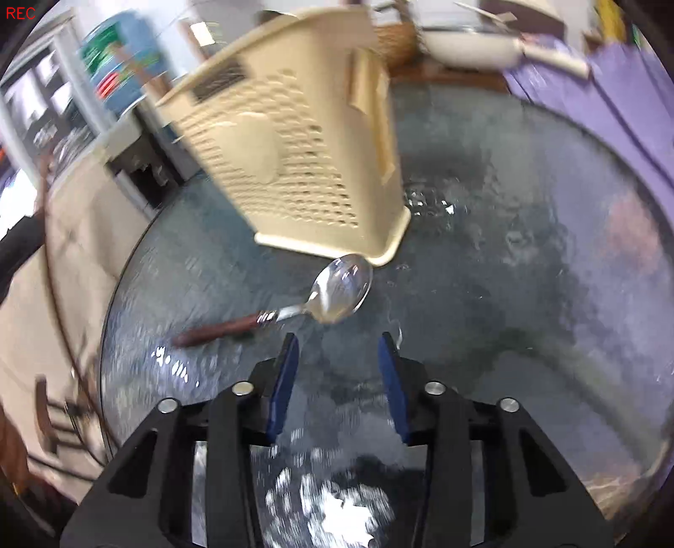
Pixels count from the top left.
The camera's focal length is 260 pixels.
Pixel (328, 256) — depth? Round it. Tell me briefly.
Approximately 20 cm.
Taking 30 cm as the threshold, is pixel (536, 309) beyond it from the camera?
No
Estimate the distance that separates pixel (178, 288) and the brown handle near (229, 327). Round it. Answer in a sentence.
It's about 11 cm.
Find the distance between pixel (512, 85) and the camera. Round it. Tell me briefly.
Roughly 38 cm from the viewpoint.
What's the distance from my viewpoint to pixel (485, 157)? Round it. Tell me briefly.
22 cm.
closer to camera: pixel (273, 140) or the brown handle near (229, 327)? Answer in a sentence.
It looks like pixel (273, 140) is nearer.
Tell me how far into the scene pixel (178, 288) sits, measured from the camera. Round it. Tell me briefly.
25 cm, roughly.
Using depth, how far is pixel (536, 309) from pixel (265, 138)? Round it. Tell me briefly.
Straight line: 19 cm.
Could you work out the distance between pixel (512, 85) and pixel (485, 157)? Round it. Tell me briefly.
Estimated: 42 cm.
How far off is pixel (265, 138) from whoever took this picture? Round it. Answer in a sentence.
The camera is 12 cm from pixel (265, 138).
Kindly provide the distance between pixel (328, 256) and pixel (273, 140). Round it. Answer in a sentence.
That's roughly 10 cm.
